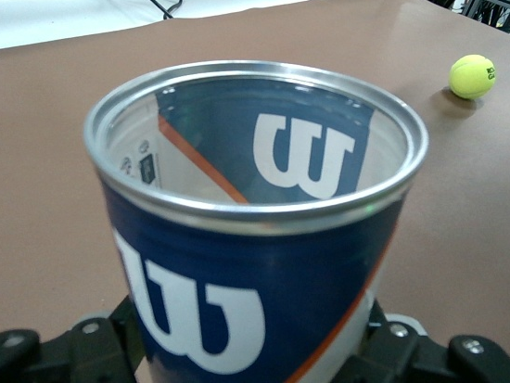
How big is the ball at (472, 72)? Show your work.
True size ≈ 6.9 cm
Endpoints: (472, 55), (472, 99)
Size in the image = 99 - 55 = 44 px
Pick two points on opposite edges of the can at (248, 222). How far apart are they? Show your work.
True size ≈ 7.1 cm
Endpoints: (111, 222), (396, 222)
Size in the image = 396 - 111 = 285 px
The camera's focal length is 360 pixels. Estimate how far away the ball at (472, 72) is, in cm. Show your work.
Distance from the camera = focal length × true size / size in the image = 360 × 6.9 / 44 = 56.5 cm
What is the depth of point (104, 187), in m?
0.084
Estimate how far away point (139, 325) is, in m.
0.100
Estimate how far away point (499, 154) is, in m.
0.468
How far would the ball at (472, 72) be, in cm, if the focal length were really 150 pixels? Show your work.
Distance from the camera = focal length × true size / size in the image = 150 × 6.9 / 44 = 23.5 cm
